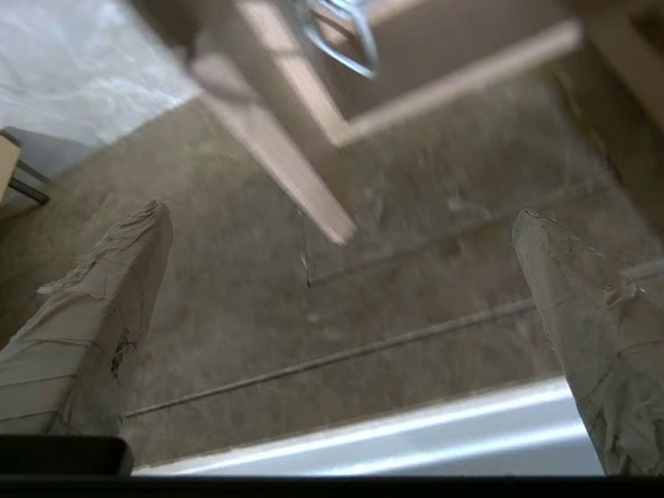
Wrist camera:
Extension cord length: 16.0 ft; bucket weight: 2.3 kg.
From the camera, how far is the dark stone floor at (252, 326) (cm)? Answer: 47.5 centimeters
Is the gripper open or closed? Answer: The gripper is open.
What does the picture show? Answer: Two tape-wrapped gripper fingers reach over a brownish floor, with a blurry wooden frame above and a shiny pale surface below.
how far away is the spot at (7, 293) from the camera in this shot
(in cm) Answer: 72.0 centimeters
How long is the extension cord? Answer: The extension cord is 16.0 ft long.
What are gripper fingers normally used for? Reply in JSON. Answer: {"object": "gripper fingers", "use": "grasping and holding objects"}
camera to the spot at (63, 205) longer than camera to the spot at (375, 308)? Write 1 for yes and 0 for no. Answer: 1
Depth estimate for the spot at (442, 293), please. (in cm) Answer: 40.7 centimeters
